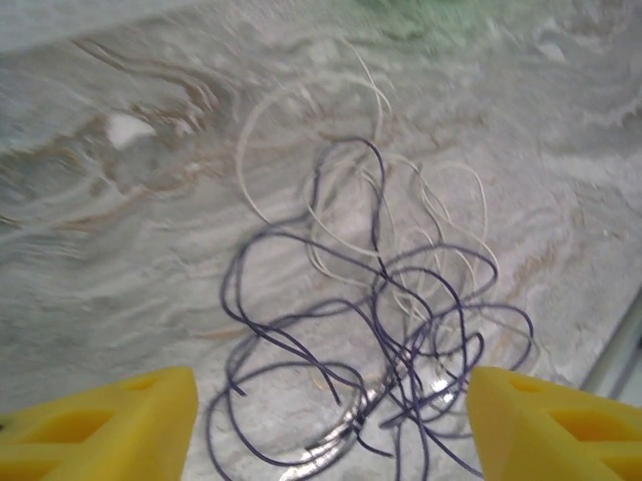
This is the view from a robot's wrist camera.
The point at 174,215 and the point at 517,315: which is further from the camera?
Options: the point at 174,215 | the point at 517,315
the point at 517,315
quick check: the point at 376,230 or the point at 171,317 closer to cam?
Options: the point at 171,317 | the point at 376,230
the point at 171,317
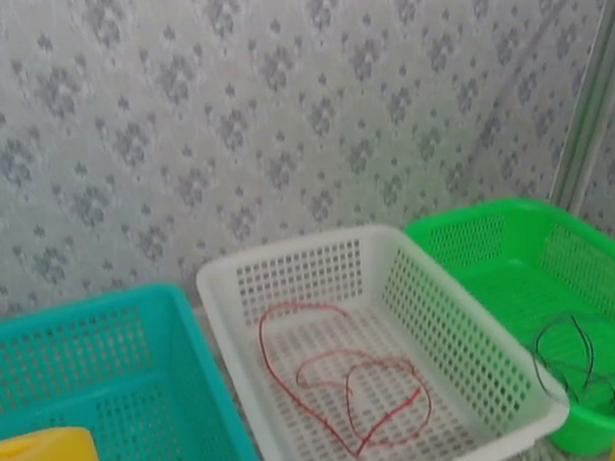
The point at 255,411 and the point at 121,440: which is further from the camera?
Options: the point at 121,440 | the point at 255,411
the point at 121,440
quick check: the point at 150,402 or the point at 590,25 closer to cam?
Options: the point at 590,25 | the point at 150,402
the point at 150,402
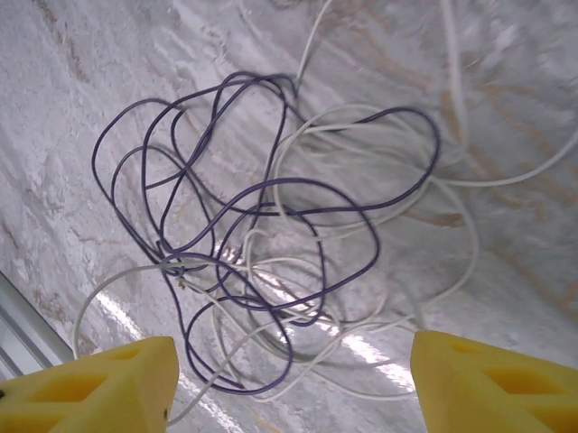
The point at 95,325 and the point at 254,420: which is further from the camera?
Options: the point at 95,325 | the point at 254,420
the point at 95,325
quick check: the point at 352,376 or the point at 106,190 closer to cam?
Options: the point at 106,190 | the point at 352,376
the point at 352,376
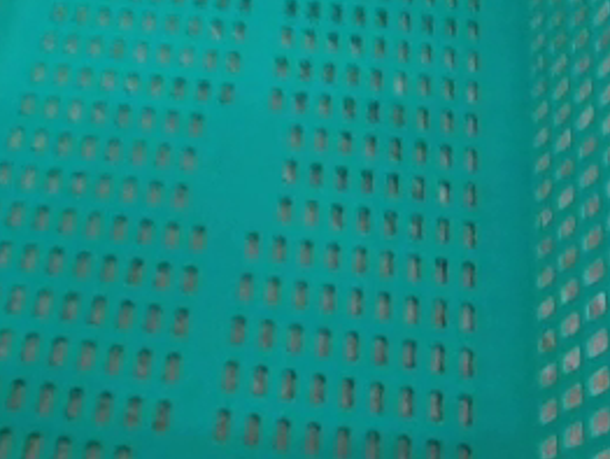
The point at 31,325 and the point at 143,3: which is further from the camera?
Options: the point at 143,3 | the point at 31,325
the point at 143,3
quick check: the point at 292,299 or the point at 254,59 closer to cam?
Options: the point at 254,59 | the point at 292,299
the point at 292,299
